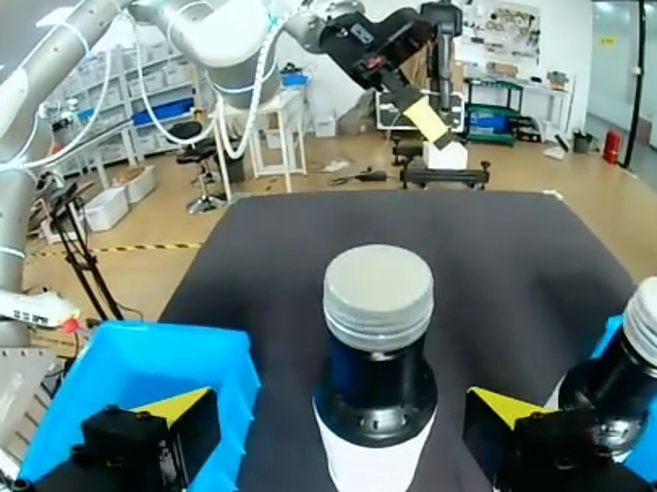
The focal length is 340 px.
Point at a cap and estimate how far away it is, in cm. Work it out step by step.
Pixel: (377, 284)
Endpoints: (324, 297), (432, 297)
Span in pixels = 432 - 324 = 108 px
Physical span ≈ 3.7 cm
Distance = focal length · physical span / span in pixels = 340 · 3.7 / 108 = 11.6 cm
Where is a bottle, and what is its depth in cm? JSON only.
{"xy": [377, 389], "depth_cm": 12.9}
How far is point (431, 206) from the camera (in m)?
0.589
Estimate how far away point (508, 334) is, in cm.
35.1
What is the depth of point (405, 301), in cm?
10.9
